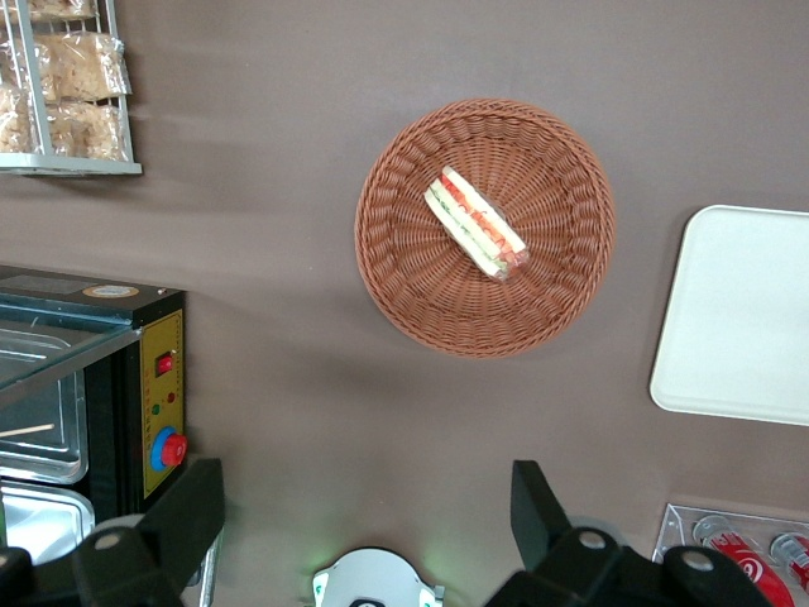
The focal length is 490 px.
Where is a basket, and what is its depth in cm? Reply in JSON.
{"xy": [406, 272], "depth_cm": 61.7}
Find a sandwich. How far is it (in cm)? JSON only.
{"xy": [477, 223], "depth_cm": 51.3}
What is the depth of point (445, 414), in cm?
67.7
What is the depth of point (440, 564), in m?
0.74
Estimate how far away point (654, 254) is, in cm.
60.1
